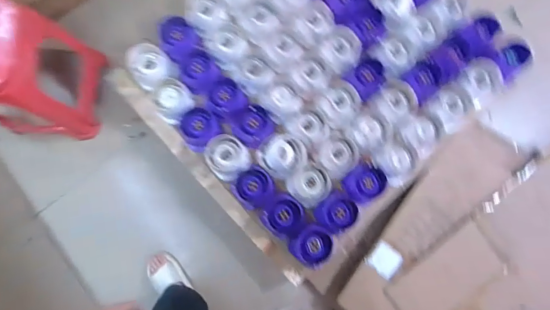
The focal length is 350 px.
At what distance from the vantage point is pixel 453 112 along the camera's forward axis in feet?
3.974

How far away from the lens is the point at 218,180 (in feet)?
3.960

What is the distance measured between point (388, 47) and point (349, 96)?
22.4cm

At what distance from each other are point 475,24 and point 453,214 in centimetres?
66.5

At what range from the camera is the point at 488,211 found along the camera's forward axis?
1.237 meters

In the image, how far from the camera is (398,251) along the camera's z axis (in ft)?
4.130

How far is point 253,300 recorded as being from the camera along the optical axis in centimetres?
126.9

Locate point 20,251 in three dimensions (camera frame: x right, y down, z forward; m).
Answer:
(-0.920, 0.349, 1.278)

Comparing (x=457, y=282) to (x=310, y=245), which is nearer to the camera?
(x=310, y=245)

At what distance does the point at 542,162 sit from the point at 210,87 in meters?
1.181

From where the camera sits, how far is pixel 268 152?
1.204 m

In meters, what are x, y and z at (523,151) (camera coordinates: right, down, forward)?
(0.918, -0.014, 1.309)

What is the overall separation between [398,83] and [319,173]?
419 mm

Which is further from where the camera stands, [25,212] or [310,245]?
[25,212]

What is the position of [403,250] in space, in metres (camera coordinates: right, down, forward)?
(0.450, 0.334, 1.243)

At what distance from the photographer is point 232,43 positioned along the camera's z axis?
1233mm

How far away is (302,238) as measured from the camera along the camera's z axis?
3.791 ft

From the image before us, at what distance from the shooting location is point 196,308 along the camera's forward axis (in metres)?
1.119

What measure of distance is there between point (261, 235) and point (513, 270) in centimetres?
85.9

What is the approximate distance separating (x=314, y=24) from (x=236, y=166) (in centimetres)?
56.2
